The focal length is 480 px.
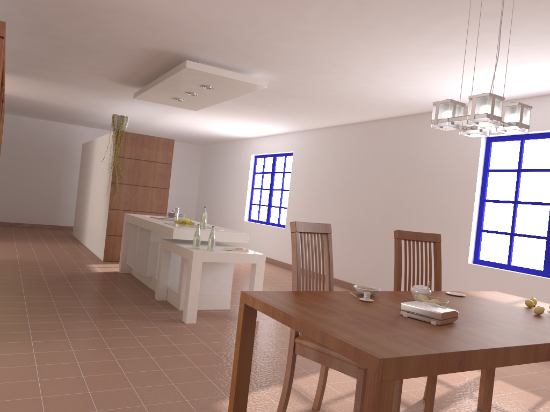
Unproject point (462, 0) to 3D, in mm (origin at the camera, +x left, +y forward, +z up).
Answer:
(-1141, 2904, 1256)

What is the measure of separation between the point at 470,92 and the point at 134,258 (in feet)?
14.2

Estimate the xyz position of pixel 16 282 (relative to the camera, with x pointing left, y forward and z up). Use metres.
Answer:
(2.79, 5.14, -0.83)

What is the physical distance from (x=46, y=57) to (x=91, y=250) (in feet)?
12.4

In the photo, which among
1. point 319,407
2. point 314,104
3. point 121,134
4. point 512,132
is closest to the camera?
point 512,132

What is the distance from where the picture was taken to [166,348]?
349 centimetres

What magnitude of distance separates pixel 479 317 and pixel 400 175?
441 centimetres

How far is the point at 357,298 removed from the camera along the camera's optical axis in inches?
88.0

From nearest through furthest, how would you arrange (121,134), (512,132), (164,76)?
(512,132) < (164,76) < (121,134)

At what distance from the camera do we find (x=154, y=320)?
4.22 meters

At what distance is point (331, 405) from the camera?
2782 mm

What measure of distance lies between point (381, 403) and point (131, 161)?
6608 mm

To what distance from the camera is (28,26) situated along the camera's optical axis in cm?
428

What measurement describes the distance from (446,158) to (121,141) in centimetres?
464

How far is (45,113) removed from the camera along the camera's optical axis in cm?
980

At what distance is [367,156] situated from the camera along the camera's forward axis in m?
6.96

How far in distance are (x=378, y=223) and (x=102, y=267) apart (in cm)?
389

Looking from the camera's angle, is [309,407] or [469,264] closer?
[309,407]

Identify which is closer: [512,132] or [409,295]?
[512,132]

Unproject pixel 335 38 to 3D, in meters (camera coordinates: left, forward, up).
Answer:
(-0.48, 3.77, 1.33)

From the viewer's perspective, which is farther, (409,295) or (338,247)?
(338,247)

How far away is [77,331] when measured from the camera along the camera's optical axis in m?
3.67

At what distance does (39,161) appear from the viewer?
1093cm
